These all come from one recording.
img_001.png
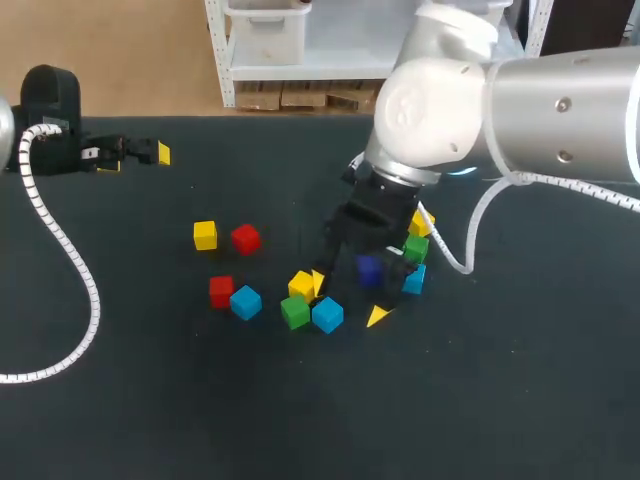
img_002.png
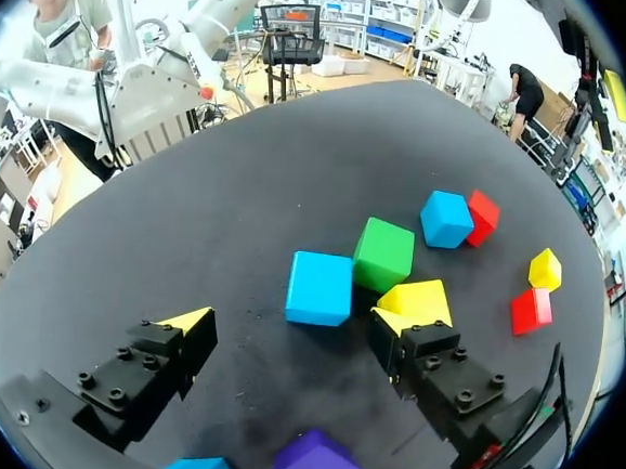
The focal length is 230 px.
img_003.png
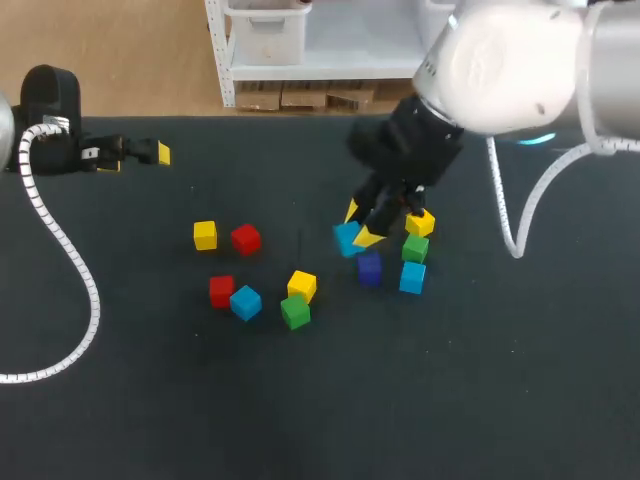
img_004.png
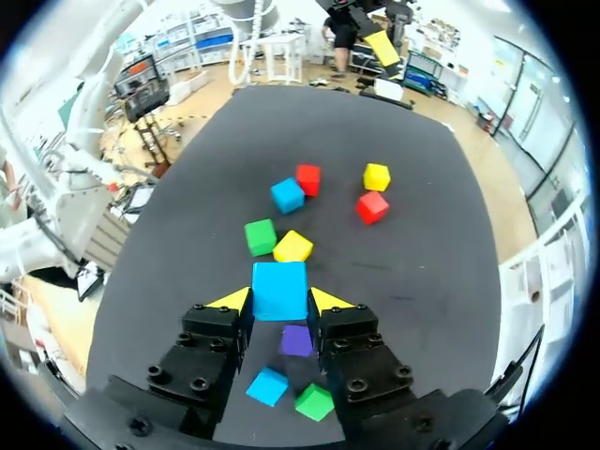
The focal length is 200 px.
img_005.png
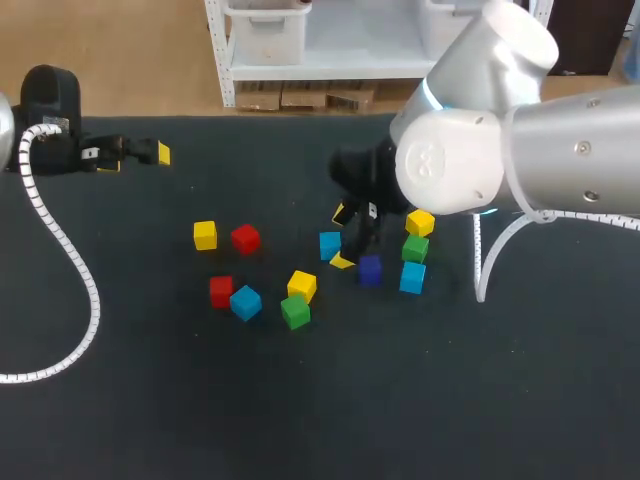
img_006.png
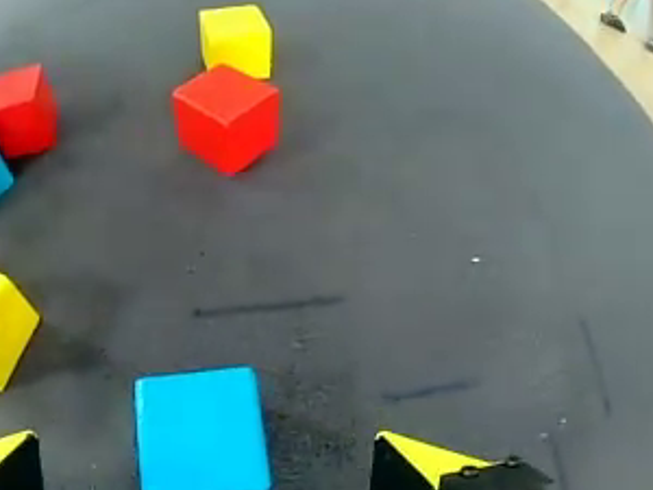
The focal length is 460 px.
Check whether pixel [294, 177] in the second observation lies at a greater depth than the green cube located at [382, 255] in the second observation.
yes

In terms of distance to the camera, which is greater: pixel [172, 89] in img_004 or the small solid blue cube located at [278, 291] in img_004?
pixel [172, 89] in img_004

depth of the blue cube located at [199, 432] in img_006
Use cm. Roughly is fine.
10

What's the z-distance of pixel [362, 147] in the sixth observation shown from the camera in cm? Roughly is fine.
20

